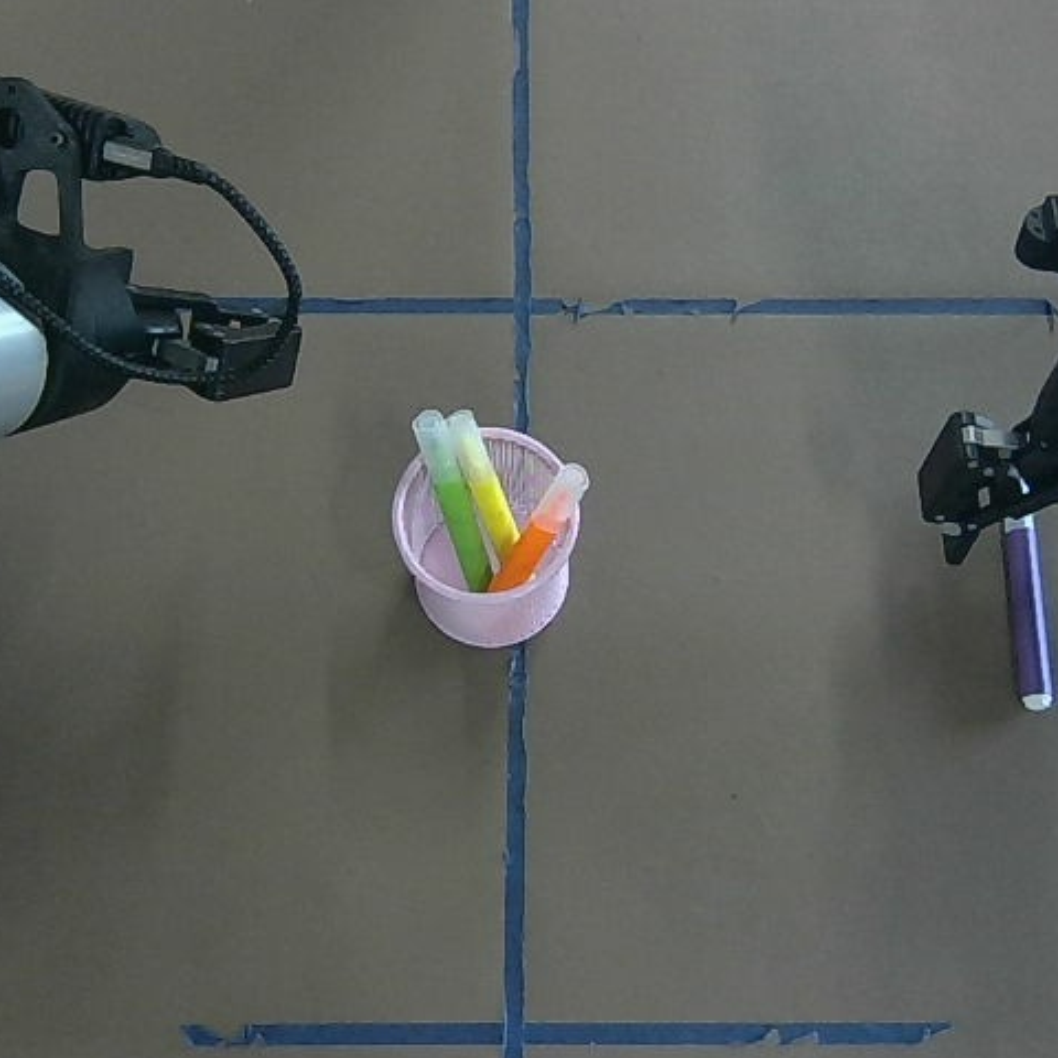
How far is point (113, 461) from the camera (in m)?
0.860
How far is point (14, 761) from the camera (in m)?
0.798
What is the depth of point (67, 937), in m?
0.769
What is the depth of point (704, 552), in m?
0.849
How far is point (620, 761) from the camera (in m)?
0.802
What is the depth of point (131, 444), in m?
0.865
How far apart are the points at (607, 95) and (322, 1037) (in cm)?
56.5
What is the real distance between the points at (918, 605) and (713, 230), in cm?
25.6
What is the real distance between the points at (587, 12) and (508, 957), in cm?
57.4
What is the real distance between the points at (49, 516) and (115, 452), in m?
0.050
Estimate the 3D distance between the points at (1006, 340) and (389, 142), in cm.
38.5
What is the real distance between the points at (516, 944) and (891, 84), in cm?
55.9
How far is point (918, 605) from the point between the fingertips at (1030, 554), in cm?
6.5
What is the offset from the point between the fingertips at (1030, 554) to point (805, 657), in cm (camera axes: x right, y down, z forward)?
-11.7, 5.6, 1.2
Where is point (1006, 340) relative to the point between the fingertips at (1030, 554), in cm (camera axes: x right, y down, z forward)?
1.1, -12.1, 8.1
